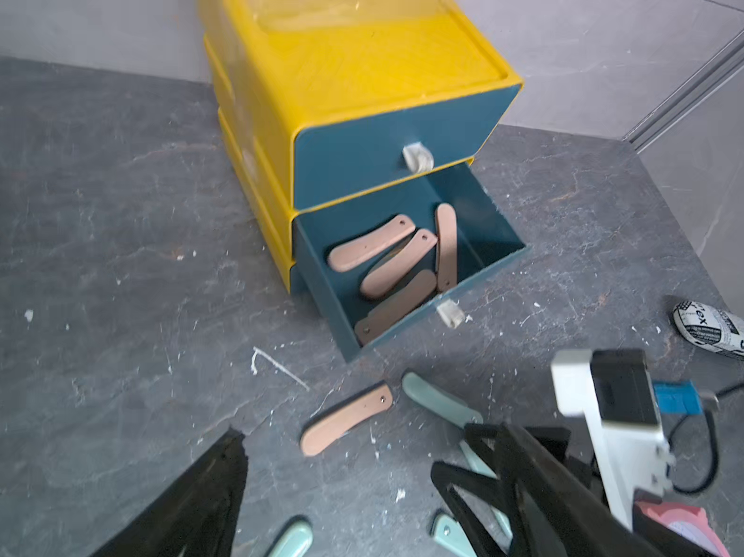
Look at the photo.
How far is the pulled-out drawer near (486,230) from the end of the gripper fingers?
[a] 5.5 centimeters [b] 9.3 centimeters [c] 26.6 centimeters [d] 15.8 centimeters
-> c
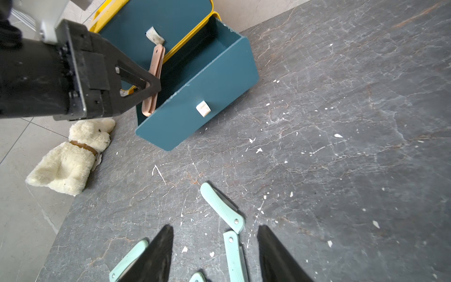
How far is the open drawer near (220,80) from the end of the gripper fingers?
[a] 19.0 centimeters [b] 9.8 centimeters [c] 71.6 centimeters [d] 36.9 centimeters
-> a
